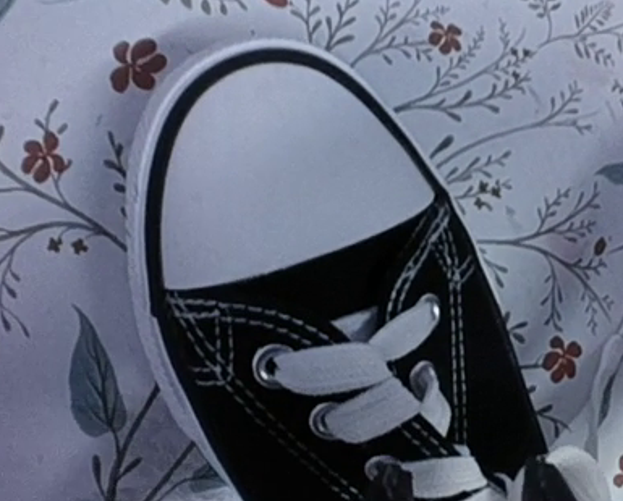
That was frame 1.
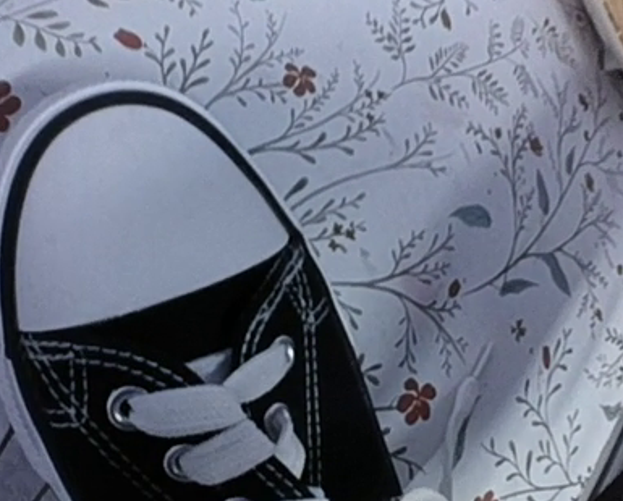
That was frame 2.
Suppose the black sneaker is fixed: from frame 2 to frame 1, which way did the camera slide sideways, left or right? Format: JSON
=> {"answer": "left"}
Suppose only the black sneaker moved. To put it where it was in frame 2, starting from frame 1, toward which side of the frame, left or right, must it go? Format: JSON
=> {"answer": "left"}
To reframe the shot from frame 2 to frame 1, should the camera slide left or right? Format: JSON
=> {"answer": "left"}
